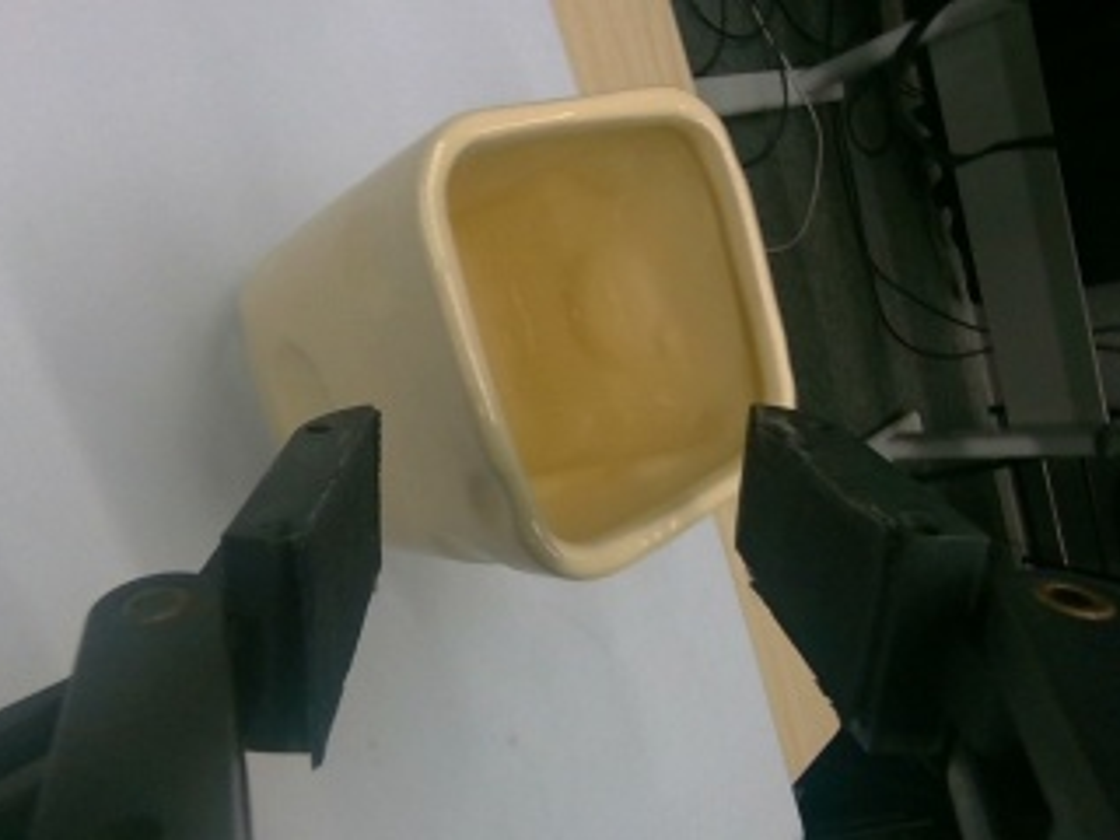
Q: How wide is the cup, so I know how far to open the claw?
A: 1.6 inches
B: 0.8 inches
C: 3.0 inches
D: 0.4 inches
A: C
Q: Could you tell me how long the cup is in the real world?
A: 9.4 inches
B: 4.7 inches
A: B
